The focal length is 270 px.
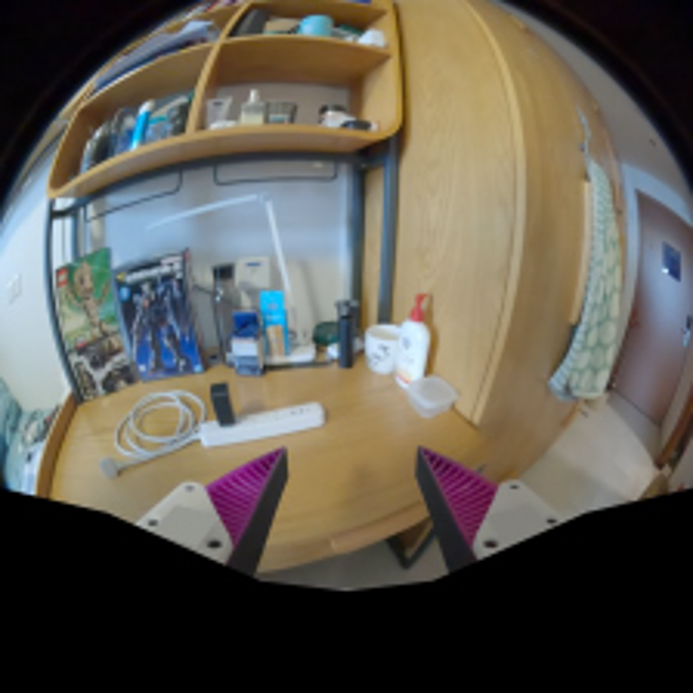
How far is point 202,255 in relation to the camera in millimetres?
643

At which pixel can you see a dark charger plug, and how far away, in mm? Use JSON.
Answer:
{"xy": [224, 397], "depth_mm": 396}

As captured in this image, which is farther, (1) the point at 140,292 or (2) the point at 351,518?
(1) the point at 140,292

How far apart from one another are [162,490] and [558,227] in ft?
2.654

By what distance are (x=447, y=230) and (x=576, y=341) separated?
0.432m

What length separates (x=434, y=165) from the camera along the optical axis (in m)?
0.417

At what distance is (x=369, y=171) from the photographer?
640 mm

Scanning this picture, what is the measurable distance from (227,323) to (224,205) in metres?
0.334

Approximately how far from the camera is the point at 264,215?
26.24 inches

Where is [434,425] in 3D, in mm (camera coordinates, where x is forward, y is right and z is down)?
(476, 164, 150)

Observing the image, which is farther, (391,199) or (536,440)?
(536,440)

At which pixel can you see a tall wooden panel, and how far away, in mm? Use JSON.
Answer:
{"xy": [496, 187], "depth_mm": 313}

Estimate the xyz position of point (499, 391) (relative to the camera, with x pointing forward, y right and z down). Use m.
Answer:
(0.441, 0.283, 0.085)

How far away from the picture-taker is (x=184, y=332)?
0.548 m

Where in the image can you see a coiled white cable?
[159,422]

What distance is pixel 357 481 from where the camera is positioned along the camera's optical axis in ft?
1.205

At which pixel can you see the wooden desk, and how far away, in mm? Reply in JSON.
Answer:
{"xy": [341, 443], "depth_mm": 435}

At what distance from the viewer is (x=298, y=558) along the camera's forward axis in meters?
0.271

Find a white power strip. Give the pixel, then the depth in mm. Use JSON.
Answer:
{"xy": [258, 422], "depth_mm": 437}

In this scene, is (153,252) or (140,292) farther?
(153,252)

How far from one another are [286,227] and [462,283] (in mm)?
513

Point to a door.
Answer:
(657,295)

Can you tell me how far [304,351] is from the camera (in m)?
0.682
